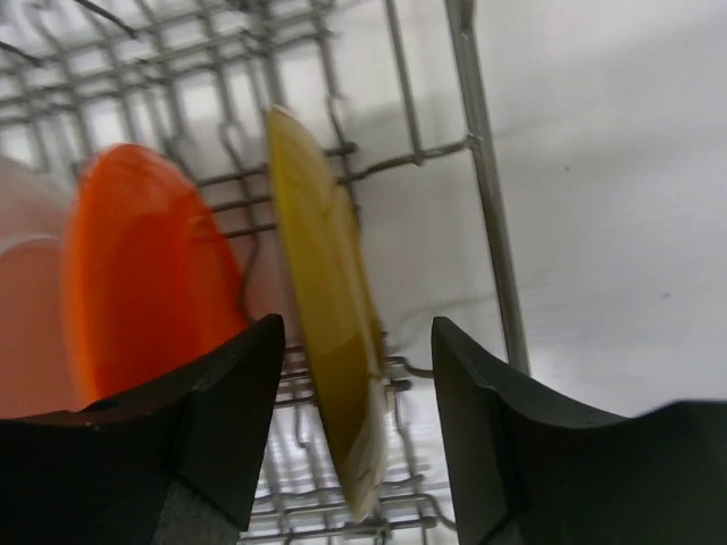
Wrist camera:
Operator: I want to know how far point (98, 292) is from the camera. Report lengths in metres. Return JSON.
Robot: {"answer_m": 0.122}
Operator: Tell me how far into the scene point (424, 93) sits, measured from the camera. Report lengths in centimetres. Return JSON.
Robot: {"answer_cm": 21.9}
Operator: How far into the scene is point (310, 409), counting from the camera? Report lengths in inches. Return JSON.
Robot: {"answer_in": 10.1}
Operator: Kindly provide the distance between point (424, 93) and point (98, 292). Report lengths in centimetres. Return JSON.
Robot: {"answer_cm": 16.8}
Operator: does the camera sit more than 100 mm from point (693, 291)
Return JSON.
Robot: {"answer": true}
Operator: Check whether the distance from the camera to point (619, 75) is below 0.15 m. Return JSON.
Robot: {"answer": false}
